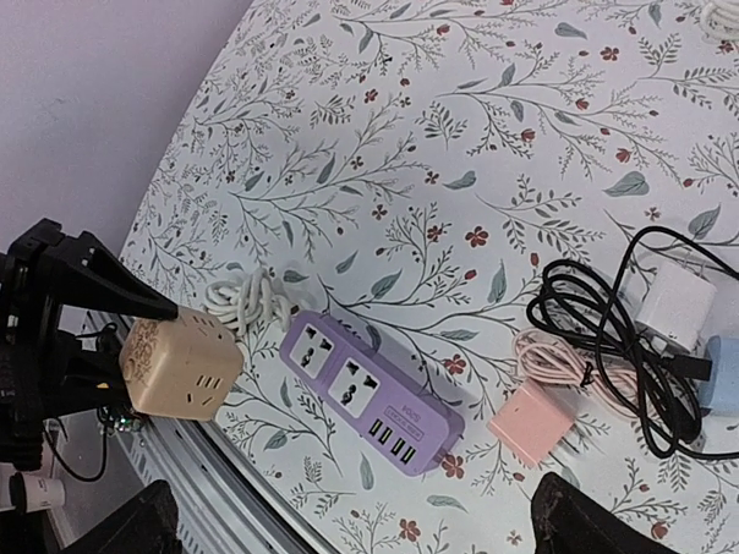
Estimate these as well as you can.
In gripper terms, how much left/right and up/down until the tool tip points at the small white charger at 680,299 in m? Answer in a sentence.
The sideways and vertical offset from the gripper's axis to the small white charger at 680,299 is 0.192 metres right and 0.004 metres up.
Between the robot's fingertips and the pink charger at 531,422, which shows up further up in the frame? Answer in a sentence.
The pink charger at 531,422 is further up in the frame.
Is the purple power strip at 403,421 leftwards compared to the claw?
Nope.
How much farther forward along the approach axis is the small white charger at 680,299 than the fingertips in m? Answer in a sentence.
Looking down the gripper's axis, the fingertips are behind the small white charger at 680,299 by 0.107 metres.
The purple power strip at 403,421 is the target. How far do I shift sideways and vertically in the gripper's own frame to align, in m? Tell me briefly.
Move 0.036 metres right and 0.106 metres down.
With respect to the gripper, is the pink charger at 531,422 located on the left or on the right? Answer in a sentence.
Aligning the TCP with the pink charger at 531,422 requires a shift to the right.
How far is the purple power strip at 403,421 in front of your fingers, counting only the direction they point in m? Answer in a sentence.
The forward distance from the fingertips along the tool axis to the purple power strip at 403,421 is 0.147 metres.
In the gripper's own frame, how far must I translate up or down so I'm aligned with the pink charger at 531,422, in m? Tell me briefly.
Go 0.080 metres down.
